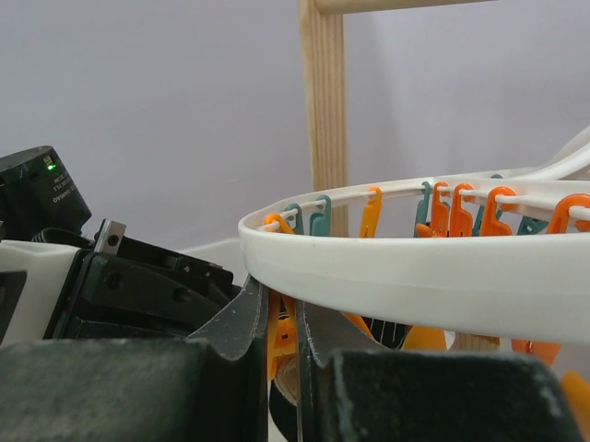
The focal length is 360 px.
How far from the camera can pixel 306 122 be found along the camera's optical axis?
786 mm

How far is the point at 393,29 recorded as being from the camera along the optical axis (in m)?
0.556

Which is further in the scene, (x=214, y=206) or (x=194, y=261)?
(x=214, y=206)

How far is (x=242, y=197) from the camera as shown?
2.601ft

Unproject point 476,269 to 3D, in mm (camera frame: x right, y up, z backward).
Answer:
(43, -11, -84)

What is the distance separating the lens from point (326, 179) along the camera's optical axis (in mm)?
433

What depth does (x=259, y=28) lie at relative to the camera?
26.28 inches

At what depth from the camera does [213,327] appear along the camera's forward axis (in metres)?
0.086

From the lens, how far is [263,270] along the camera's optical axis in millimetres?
120

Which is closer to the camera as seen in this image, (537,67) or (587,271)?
(587,271)

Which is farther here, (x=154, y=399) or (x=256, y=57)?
(x=256, y=57)

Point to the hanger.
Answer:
[415, 277]

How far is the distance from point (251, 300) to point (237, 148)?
0.667m

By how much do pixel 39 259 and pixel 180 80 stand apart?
0.571m

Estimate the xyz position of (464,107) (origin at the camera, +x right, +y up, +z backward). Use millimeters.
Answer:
(233, 161, -494)

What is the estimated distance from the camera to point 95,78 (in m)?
0.592

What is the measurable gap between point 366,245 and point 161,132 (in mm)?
656

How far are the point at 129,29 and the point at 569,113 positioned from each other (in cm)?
63.3
